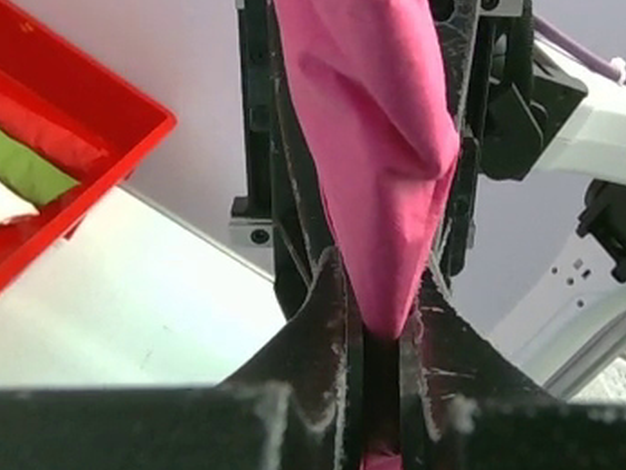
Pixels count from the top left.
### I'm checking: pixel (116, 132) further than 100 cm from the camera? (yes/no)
no

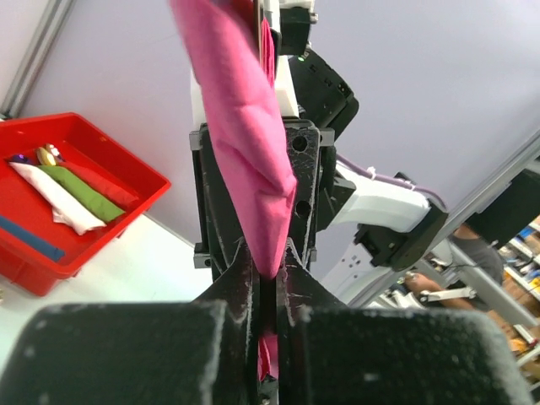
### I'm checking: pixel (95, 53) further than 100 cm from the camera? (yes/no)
no

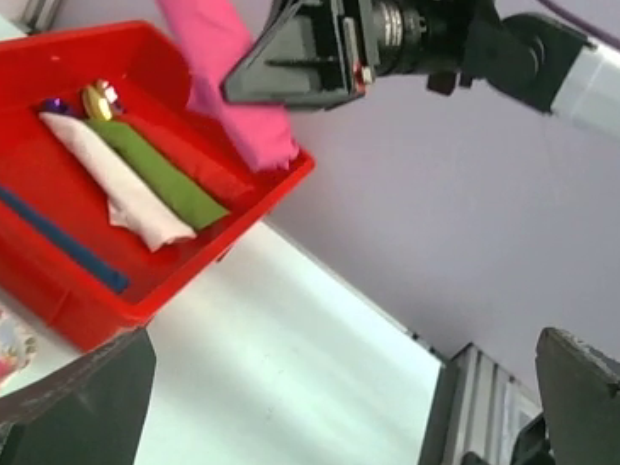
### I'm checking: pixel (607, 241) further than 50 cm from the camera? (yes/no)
yes

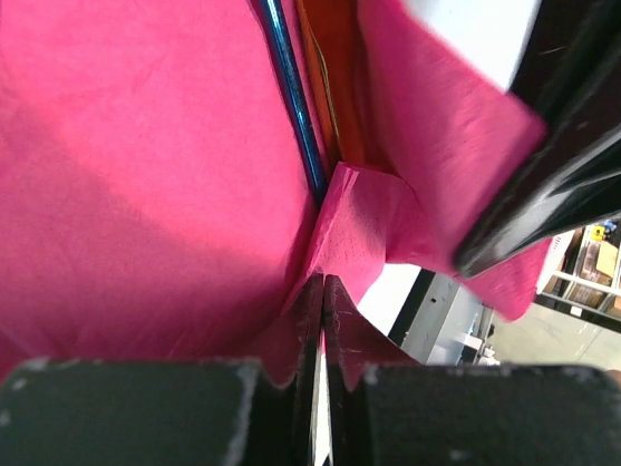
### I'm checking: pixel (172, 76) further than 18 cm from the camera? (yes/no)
no

